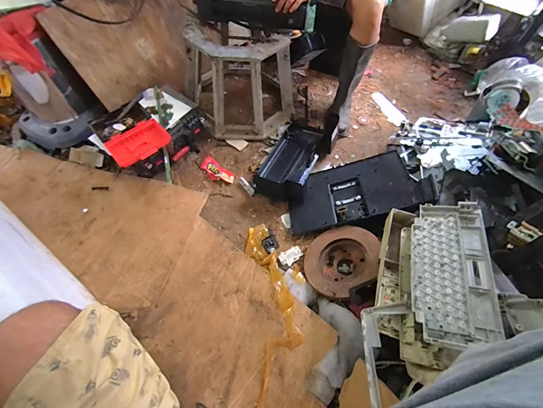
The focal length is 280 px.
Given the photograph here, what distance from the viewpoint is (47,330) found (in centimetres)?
39.8

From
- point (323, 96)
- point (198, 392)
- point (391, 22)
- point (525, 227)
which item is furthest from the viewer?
point (391, 22)

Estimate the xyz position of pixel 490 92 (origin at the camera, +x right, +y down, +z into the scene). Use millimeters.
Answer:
(831, -424, 1079)

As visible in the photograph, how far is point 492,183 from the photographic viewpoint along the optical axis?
2.696 feet

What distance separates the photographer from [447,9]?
1530 millimetres

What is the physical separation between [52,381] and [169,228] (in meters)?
0.63

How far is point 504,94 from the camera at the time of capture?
3.438ft

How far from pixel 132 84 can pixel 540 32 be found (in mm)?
1729

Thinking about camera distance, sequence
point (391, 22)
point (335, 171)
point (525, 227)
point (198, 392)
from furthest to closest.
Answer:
point (391, 22), point (335, 171), point (198, 392), point (525, 227)

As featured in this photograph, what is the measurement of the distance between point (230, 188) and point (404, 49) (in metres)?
1.32

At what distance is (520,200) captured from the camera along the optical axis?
835 mm

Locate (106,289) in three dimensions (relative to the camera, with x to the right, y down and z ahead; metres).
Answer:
(-0.505, 0.259, 0.867)

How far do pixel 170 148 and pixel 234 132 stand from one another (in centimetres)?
29.7

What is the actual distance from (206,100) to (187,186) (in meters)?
0.49

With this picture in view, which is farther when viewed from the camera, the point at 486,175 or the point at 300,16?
the point at 300,16

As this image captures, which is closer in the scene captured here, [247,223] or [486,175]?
[486,175]

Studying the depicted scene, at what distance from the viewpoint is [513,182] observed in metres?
0.82

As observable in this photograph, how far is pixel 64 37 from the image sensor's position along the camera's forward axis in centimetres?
97.9

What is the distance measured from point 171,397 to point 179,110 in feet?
3.23

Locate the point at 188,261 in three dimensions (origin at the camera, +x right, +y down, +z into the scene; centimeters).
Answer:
(-27.4, 18.7, 93.2)

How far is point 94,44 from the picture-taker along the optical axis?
3.368ft

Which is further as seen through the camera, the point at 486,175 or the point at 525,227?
the point at 486,175

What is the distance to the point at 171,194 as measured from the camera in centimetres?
107.0
